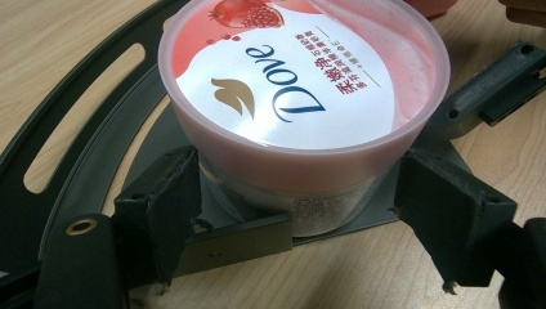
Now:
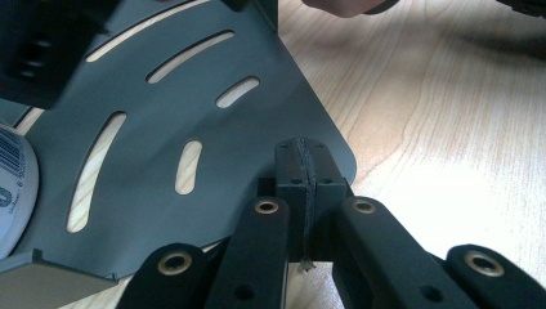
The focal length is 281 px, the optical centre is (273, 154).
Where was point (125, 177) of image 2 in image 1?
hidden
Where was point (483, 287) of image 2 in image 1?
on the gripper
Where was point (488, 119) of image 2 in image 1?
out of view
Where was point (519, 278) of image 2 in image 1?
on the gripper
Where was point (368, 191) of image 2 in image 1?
hidden
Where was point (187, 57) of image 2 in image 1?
hidden
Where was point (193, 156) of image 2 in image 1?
hidden
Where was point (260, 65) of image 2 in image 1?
hidden
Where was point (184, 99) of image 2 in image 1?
hidden
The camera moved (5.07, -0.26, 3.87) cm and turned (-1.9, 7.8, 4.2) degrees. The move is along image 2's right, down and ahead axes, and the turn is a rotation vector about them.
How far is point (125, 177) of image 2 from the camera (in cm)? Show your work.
Same point in image 1: hidden, so can't triangulate
Depth ≈ 11.4 cm
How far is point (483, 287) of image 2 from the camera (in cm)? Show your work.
Same point in image 1: it moves with the camera, so can't triangulate
Depth ≈ 4.8 cm
